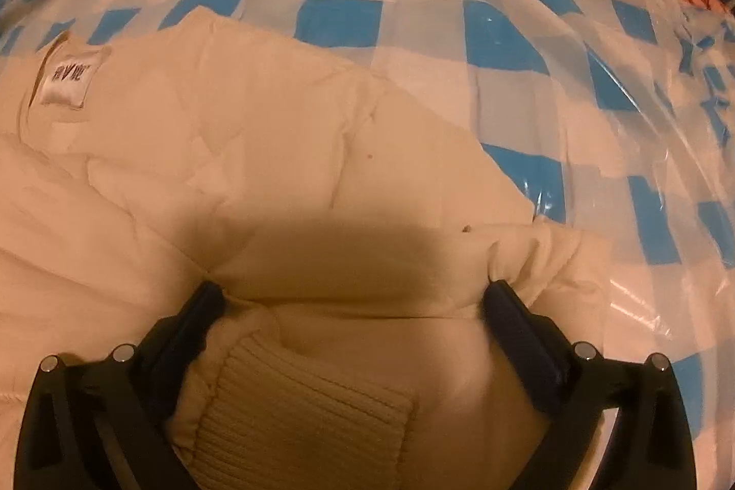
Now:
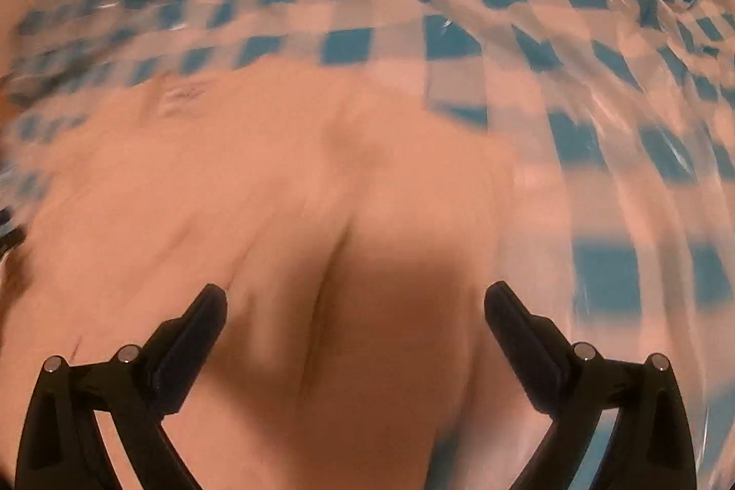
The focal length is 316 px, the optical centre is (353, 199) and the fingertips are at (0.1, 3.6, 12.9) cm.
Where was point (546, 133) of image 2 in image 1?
[628, 207]
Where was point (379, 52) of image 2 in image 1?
[393, 40]
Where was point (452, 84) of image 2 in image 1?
[510, 110]
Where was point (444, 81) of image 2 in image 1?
[498, 102]
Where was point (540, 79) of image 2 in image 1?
[610, 122]
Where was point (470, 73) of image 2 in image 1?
[534, 97]
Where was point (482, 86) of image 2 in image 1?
[553, 123]
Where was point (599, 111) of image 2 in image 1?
[670, 176]
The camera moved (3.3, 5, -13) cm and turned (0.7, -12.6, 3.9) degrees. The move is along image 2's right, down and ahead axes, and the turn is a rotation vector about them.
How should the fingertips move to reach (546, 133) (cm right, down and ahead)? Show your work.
Same point in image 1: (628, 207)
Lens distortion: too large to triangulate
Estimated depth ≈ 21.1 cm
Right of the camera ≈ 15.2 cm
Down from the camera ≈ -5.2 cm
Offset = (right, down, depth) - fingertips = (15.2, -5.2, 21.1) - (0.1, 3.6, 12.9) = (15.1, -8.8, 8.2) cm
Between the fingers? no
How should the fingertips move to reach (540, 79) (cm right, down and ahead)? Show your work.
Same point in image 1: (610, 122)
Lens distortion: too large to triangulate
Estimated depth ≈ 24.0 cm
Right of the camera ≈ 17.4 cm
Down from the camera ≈ -11.1 cm
Offset = (right, down, depth) - fingertips = (17.4, -11.1, 24.0) - (0.1, 3.6, 12.9) = (17.3, -14.7, 11.1) cm
Between the fingers? no
